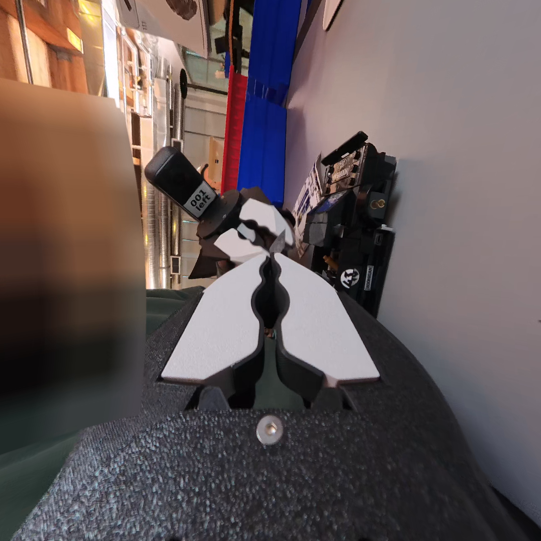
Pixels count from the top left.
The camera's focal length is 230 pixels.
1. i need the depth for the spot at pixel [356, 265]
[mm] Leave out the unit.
151
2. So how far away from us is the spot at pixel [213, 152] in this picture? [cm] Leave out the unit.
142.8
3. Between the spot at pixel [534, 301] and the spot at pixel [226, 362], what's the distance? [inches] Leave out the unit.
4.0
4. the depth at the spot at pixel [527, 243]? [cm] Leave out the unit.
7.8
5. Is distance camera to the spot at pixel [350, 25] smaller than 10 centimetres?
No
